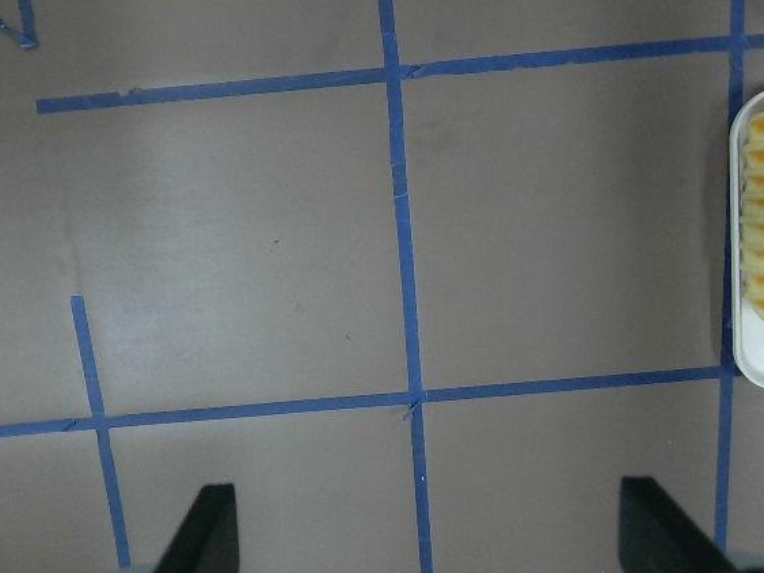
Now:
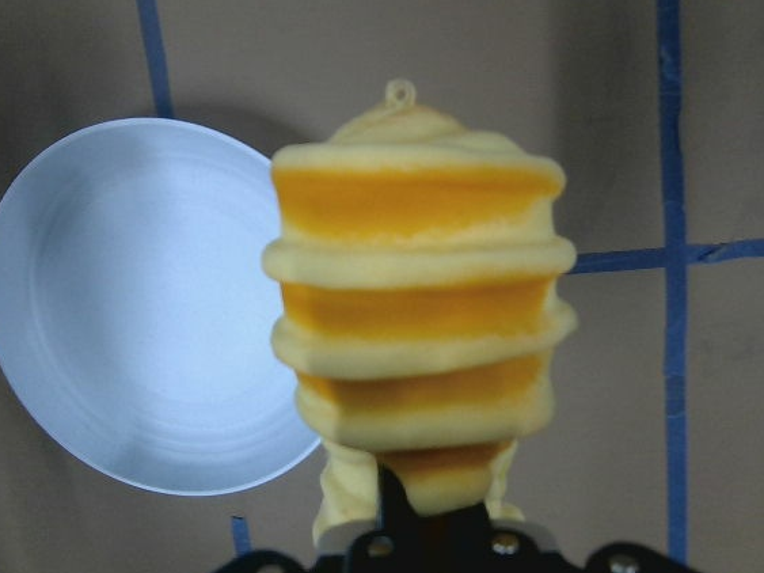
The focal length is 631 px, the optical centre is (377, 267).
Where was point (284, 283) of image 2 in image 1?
moved
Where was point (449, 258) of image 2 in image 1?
out of view
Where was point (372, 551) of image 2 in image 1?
on the gripper
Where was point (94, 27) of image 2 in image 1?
out of view
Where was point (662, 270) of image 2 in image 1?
[384, 85]
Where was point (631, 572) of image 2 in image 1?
on the gripper
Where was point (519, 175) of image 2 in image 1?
moved
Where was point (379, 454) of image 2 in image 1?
moved
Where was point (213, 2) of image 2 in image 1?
out of view
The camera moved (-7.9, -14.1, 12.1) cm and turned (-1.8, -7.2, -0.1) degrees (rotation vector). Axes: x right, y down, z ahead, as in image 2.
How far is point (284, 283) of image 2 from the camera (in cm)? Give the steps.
In image 1: it moved, so can't triangulate
Estimated depth: about 12.8 cm
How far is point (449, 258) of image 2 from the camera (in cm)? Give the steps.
In image 1: out of view, so can't triangulate
Estimated depth: about 12.1 cm
